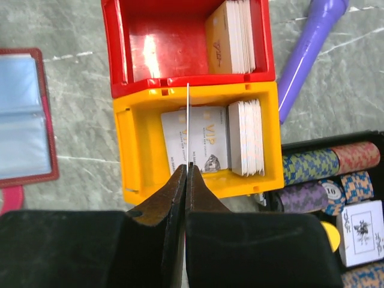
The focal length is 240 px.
Depth to the yellow bin @ (135, 144), please.

about 260 millimeters

depth from camera for the card holder @ (23, 114)

about 265 millimeters

what is distance of the spot at (326, 216) to the camera

about 340 millimeters

Of the spot at (174, 57) and the spot at (169, 279), is the latter farther from the camera?

no

How far is the card holder @ (23, 114) to the spot at (132, 58)?

about 141 millimeters

